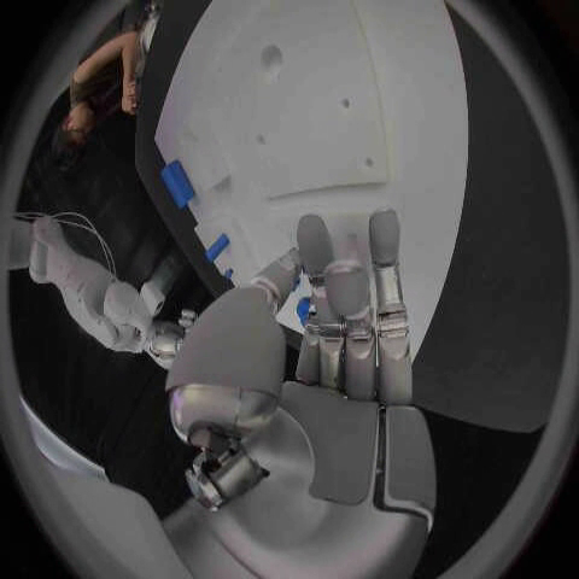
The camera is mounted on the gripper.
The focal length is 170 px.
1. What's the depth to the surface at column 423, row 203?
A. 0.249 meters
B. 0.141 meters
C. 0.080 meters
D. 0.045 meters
C
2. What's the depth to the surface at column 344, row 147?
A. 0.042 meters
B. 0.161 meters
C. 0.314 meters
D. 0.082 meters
D
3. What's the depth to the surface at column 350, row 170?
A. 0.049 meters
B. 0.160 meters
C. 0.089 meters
C
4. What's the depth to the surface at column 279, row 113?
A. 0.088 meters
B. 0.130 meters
A
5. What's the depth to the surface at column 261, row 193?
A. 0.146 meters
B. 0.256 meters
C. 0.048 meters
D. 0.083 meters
A
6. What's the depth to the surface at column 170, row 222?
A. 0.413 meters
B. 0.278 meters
A
